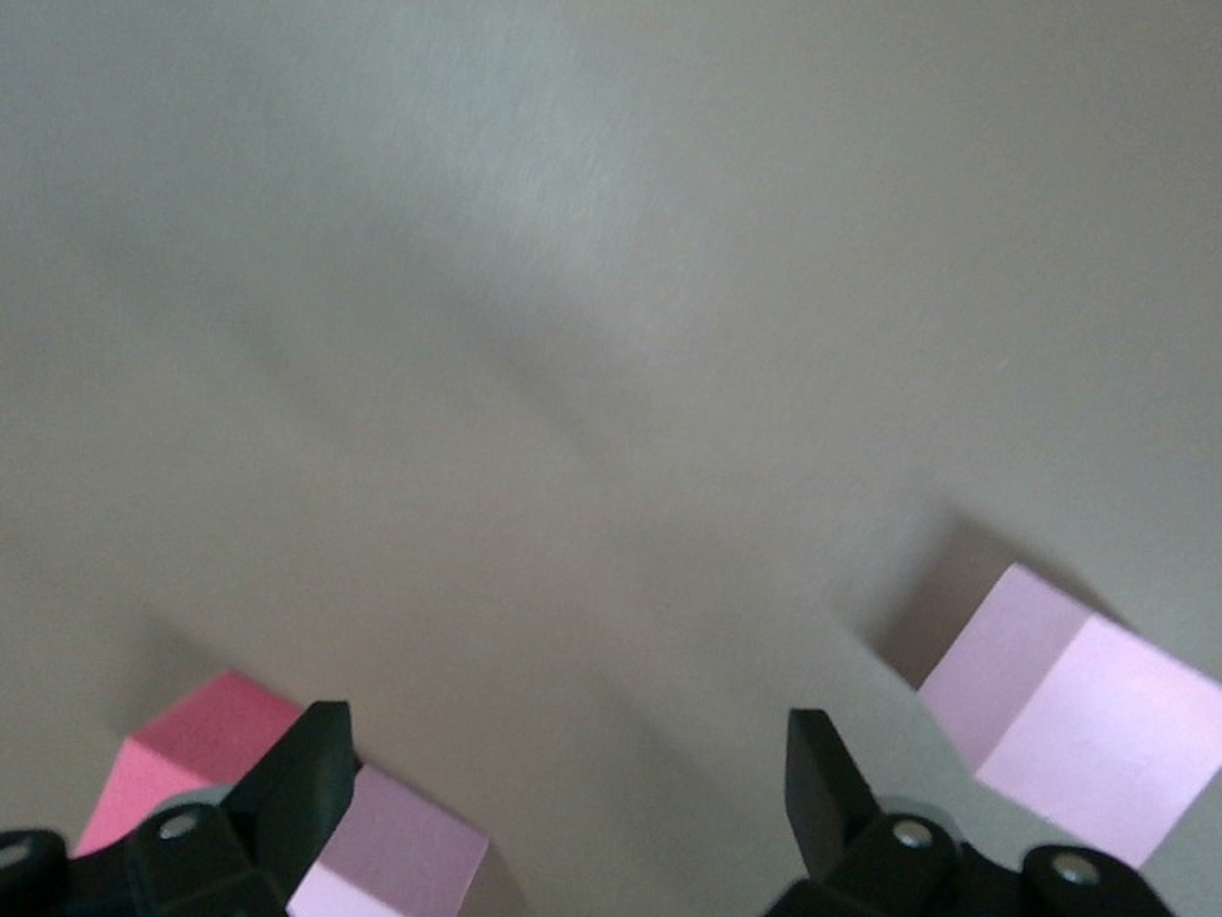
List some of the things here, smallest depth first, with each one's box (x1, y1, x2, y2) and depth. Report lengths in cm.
1. light pink cube: [918, 565, 1222, 867], 22.6 cm
2. light pink cube: [76, 672, 489, 917], 28.1 cm

